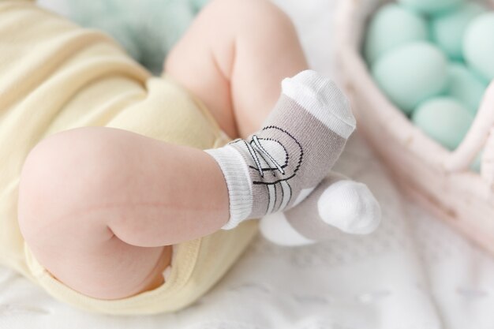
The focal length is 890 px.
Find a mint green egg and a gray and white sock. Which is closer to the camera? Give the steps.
Mint green egg: at (411, 74), depth ≈ 58.7 cm
Gray and white sock: at (286, 149), depth ≈ 44.5 cm
Depths: 44.5 < 58.7
Closer: gray and white sock
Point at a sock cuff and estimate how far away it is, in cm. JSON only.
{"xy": [234, 183], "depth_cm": 43.0}
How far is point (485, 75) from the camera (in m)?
0.607
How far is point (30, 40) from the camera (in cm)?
53.1
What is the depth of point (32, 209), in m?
0.413
